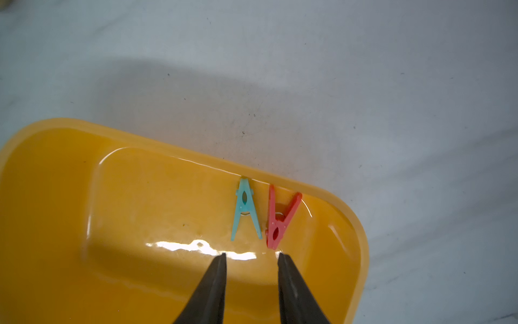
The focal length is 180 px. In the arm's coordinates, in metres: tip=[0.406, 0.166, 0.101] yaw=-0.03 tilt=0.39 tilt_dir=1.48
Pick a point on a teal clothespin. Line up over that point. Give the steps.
Teal clothespin: at (247, 210)
Spot straight below the gripper: (252, 213)
Offset right in the image ≈ -0.005 m
Offset up in the image ≈ 0.003 m
Image right, in the arm's axes = (cos(yaw), sin(yaw)) = (cos(-0.03), sin(-0.03)) = (1.000, -0.030)
Image up, in the arm's axes = (-sin(yaw), cos(yaw)) = (0.030, 1.000)
Move = offset right × image right + offset up × image up = -0.005 × (1.000, -0.030) + 0.003 × (0.030, 1.000) = (-0.005, 0.003) m
New position = tip + move = (0.406, 0.166) + (-0.005, 0.003) = (0.401, 0.169) m
Distance to move = √((-0.005)² + 0.003²) = 0.006 m
Lined up to begin with (within 0.02 m)? 0.006 < 0.02, so yes
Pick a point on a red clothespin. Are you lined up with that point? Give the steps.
Red clothespin: at (280, 221)
Spot straight below the gripper: (252, 213)
Offset right in the image ≈ 0.025 m
Offset up in the image ≈ -0.005 m
Image right, in the arm's axes = (cos(yaw), sin(yaw)) = (cos(-0.03), sin(-0.03)) = (1.000, -0.030)
Image up, in the arm's axes = (-sin(yaw), cos(yaw)) = (0.030, 1.000)
Move = offset right × image right + offset up × image up = 0.025 × (1.000, -0.030) + (-0.005) × (0.030, 1.000) = (0.025, -0.006) m
New position = tip + move = (0.406, 0.166) + (0.025, -0.006) = (0.431, 0.160) m
Distance to move = √(0.025² + (-0.006)²) = 0.026 m
Lined up (within 0.02 m)? 0.026 ≥ 0.02, so no
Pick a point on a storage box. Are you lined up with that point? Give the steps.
Storage box: at (140, 210)
Spot straight below the gripper: (252, 213)
Offset right in the image ≈ -0.107 m
Offset up in the image ≈ 0.001 m
Image right, in the arm's axes = (cos(yaw), sin(yaw)) = (cos(-0.03), sin(-0.03)) = (1.000, -0.030)
Image up, in the arm's axes = (-sin(yaw), cos(yaw)) = (0.030, 1.000)
Move = offset right × image right + offset up × image up = -0.107 × (1.000, -0.030) + 0.001 × (0.030, 1.000) = (-0.107, 0.004) m
New position = tip + move = (0.406, 0.166) + (-0.107, 0.004) = (0.299, 0.170) m
Distance to move = √((-0.107)² + 0.004²) = 0.107 m
Lined up (within 0.02 m)? 0.107 ≥ 0.02, so no
